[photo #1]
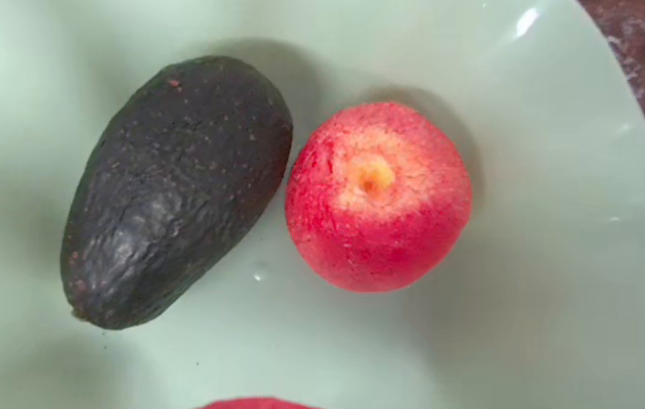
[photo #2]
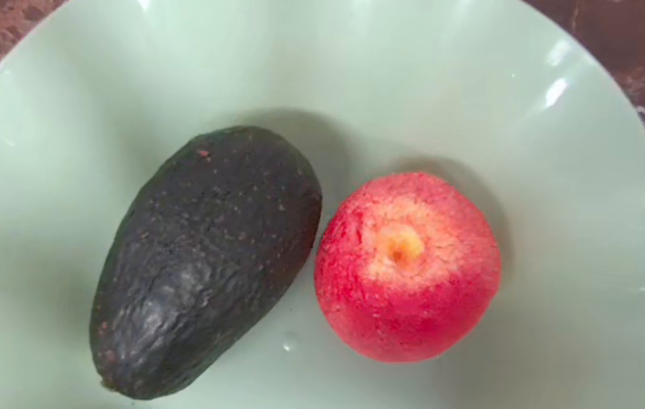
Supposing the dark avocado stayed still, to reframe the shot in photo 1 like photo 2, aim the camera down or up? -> Up.
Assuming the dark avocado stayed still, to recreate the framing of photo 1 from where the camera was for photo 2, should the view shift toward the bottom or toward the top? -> Toward the bottom.
